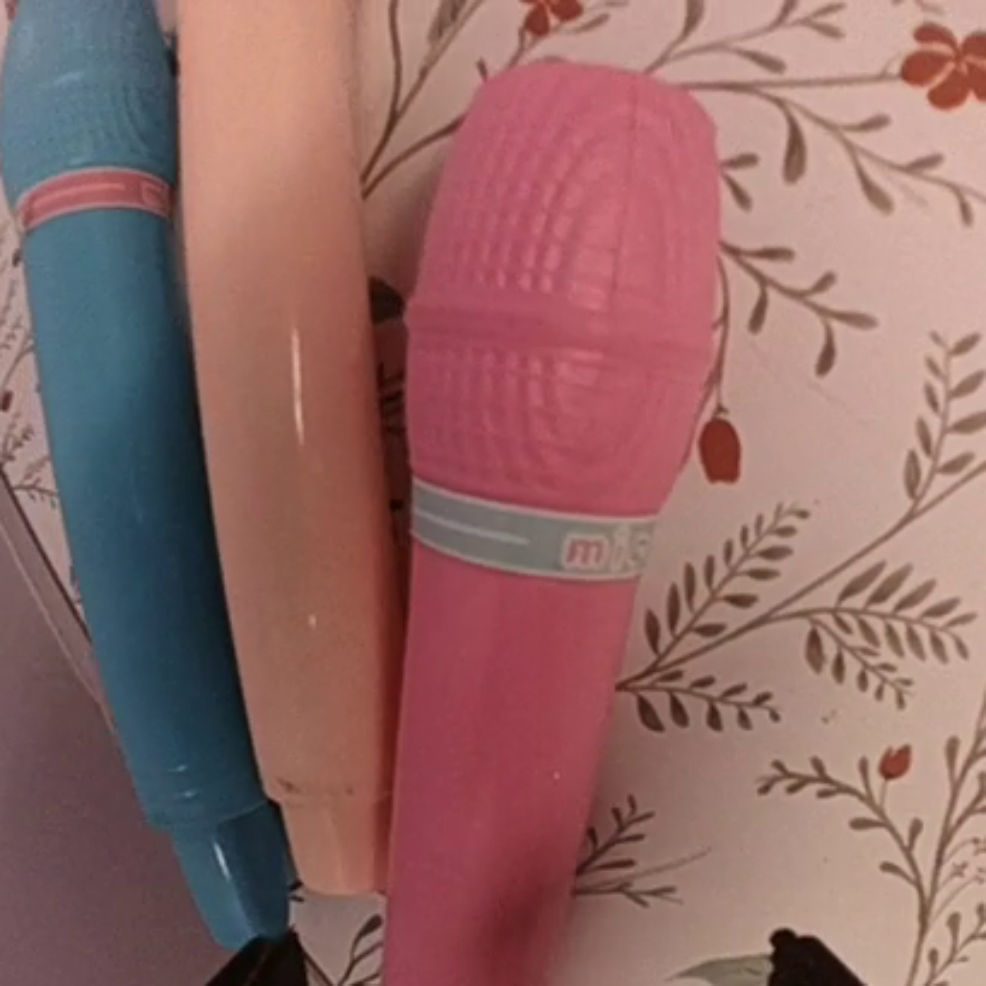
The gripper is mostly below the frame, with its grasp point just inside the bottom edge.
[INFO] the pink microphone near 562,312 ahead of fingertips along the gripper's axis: 4cm
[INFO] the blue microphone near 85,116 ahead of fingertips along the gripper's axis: 10cm
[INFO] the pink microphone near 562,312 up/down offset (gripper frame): up 7cm
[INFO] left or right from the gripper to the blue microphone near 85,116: left
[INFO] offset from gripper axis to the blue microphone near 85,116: left 10cm, up 11cm
